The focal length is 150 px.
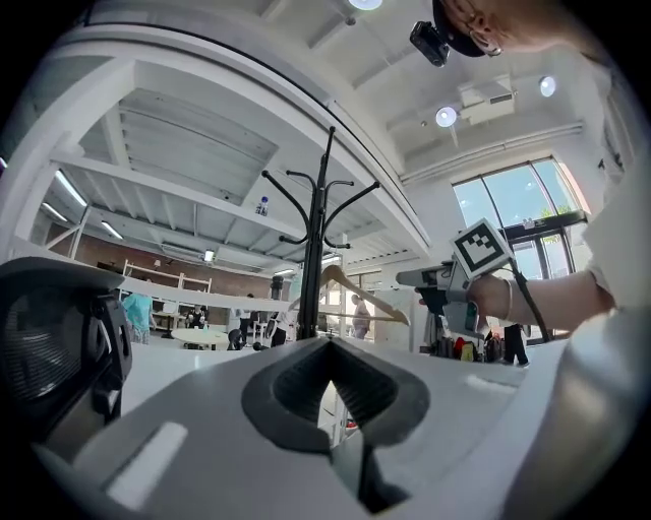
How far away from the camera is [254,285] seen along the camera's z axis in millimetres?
4500

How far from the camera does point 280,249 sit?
1.176 metres

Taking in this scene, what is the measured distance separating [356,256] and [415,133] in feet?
12.849

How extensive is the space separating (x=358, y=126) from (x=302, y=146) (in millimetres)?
2680

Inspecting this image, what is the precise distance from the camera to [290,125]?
2.873 ft

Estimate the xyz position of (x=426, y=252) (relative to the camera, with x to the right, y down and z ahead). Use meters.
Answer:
(2.259, -0.154, 3.119)

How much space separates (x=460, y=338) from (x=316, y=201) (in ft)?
12.366

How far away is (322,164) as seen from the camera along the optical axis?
0.499 meters

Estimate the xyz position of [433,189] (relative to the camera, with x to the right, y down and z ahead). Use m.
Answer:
(2.905, -1.904, 3.468)

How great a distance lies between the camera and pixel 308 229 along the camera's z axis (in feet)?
1.471

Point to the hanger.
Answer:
[356,290]

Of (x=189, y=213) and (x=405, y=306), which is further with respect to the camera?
(x=405, y=306)

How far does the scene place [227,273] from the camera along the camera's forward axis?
3984 millimetres

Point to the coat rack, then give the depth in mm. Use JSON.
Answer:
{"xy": [320, 233], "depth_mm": 447}

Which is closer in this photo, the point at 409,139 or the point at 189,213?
the point at 189,213

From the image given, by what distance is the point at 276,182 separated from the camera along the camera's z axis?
1.349 feet

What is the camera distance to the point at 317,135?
3.488ft

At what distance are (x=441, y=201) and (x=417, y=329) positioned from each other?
128.26 inches

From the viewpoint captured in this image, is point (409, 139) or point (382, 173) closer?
point (382, 173)
